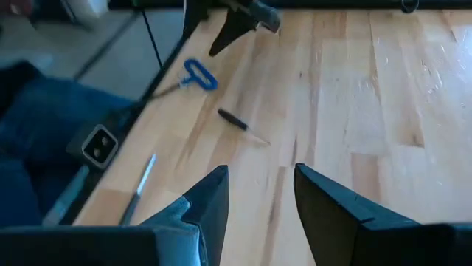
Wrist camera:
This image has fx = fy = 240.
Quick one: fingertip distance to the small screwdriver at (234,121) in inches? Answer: 9.5
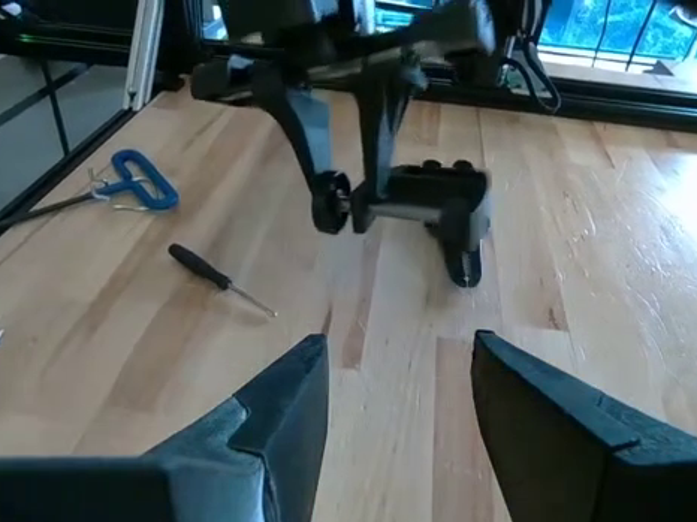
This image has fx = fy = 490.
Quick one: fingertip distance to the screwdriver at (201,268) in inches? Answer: 9.8
